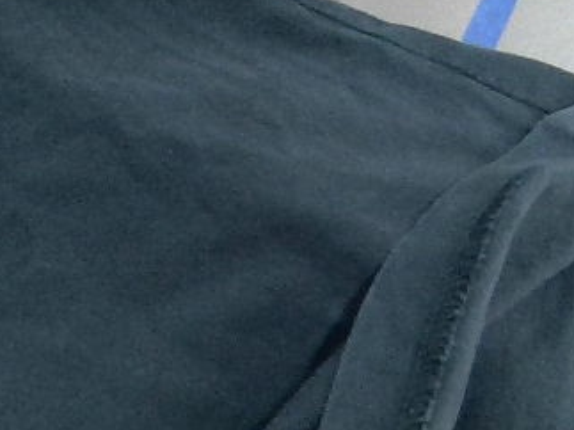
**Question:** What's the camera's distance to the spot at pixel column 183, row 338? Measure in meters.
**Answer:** 0.191

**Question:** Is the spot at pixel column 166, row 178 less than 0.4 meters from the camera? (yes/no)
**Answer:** Yes.

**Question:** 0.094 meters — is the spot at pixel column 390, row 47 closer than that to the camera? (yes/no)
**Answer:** No.

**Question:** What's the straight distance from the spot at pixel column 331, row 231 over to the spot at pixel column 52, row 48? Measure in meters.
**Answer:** 0.086

